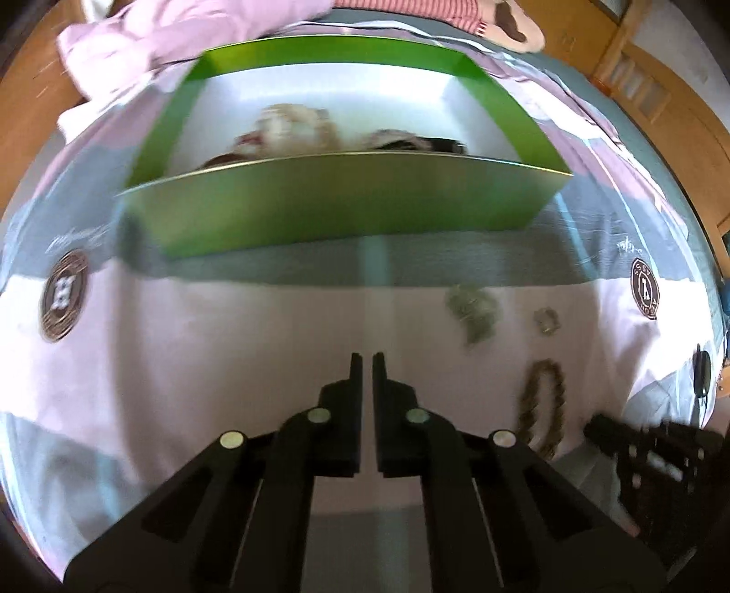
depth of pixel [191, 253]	0.156 meters
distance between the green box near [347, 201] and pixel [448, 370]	0.112 meters
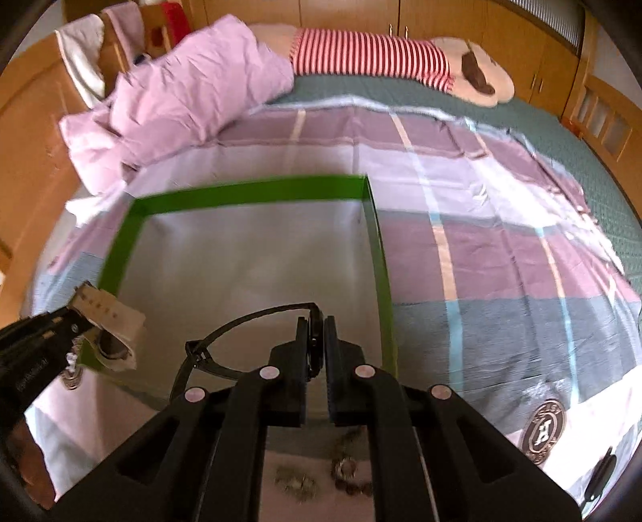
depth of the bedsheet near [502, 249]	0.257 meters
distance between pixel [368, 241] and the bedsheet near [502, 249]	0.197 meters
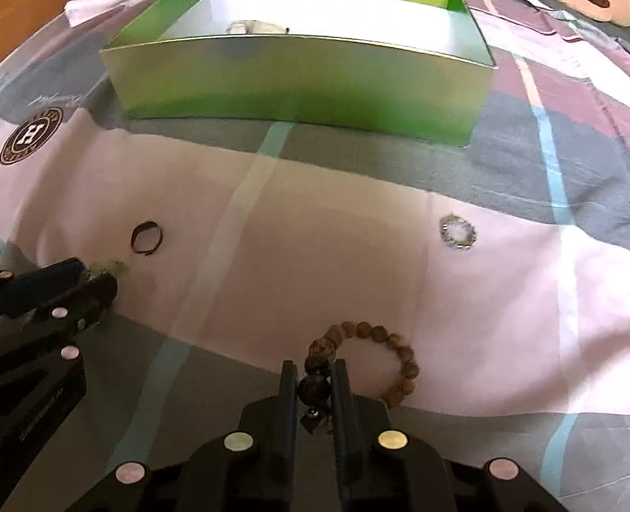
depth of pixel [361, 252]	0.197 meters
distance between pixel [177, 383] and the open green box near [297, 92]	0.194 meters
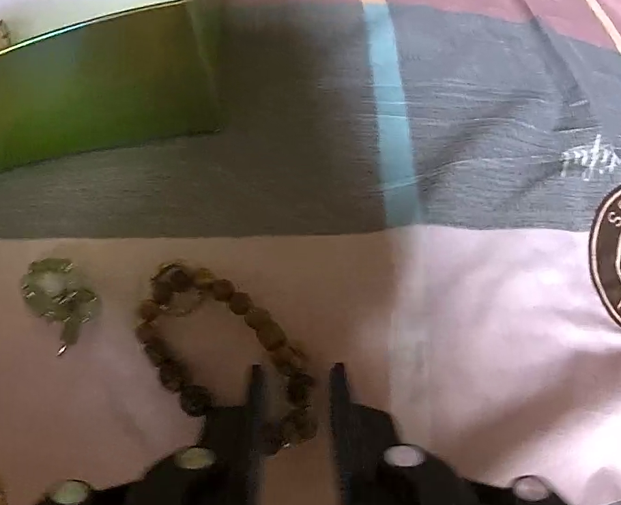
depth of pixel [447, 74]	0.201 meters
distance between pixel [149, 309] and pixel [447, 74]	0.184 meters
